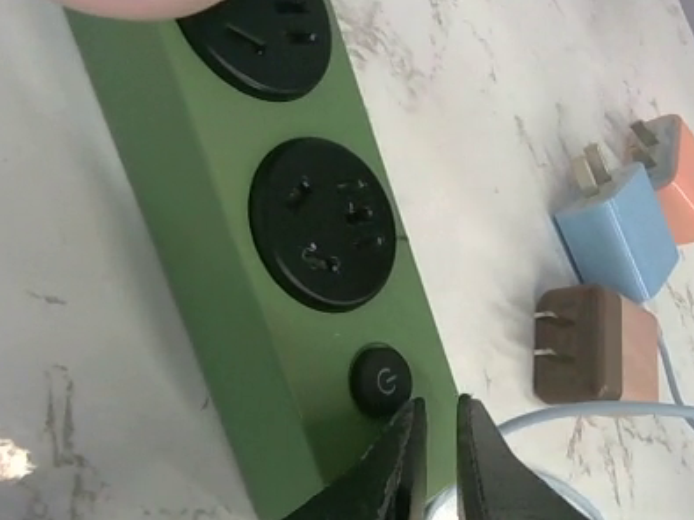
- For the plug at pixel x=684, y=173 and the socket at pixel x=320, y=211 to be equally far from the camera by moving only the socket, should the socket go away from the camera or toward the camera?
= away from the camera
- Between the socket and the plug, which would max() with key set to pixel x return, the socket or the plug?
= the plug
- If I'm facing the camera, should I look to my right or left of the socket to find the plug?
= left
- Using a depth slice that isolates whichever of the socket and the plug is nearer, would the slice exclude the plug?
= yes
